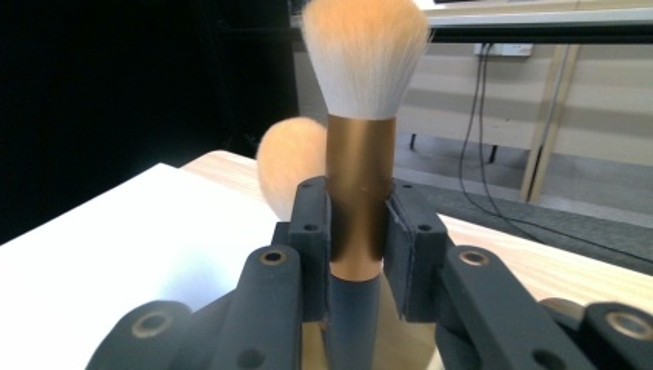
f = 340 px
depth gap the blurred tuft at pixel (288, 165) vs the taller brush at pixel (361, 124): 5 cm
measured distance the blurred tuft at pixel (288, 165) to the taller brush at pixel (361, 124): 6 cm
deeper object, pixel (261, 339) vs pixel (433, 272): pixel (433, 272)
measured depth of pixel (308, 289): 8 cm
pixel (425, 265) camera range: 8 cm
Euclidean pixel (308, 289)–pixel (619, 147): 140 cm
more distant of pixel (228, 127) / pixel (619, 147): pixel (228, 127)
